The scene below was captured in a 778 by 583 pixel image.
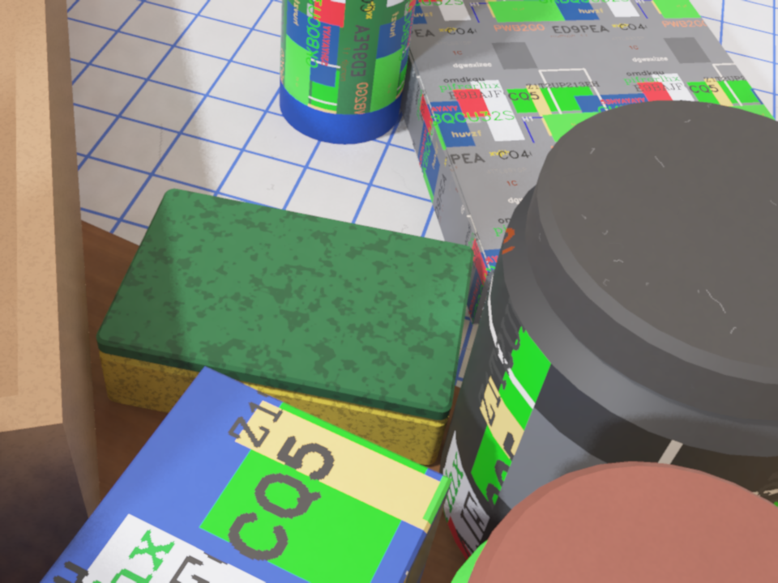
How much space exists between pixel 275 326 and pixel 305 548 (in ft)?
0.316

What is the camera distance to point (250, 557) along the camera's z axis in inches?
7.07

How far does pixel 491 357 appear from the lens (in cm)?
21.1

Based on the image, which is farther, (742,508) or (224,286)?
(224,286)

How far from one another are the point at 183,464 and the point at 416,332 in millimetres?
98

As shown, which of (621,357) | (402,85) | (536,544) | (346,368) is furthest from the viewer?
(402,85)

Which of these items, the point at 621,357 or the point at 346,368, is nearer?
the point at 621,357

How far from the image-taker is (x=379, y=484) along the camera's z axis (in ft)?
0.633

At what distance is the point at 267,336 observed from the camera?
0.266 meters

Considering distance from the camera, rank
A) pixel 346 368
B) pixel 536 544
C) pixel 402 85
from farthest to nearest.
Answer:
pixel 402 85 → pixel 346 368 → pixel 536 544

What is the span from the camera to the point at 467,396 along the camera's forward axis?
234 millimetres

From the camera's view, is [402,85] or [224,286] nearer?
[224,286]

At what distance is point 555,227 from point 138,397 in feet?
0.483

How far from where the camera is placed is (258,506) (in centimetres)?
18.7

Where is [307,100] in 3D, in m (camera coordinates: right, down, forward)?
(-0.031, -0.073, 0.359)

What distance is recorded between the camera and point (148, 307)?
0.878 ft

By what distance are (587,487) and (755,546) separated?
0.087ft

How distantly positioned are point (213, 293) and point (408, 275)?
58 mm

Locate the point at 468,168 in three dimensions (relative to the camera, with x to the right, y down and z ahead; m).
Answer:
(0.027, -0.043, 0.328)

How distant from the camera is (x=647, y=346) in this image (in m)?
0.168

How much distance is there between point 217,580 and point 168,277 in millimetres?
120

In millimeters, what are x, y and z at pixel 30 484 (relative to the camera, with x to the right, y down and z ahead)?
(-77, 42, 204)

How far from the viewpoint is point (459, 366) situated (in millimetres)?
305
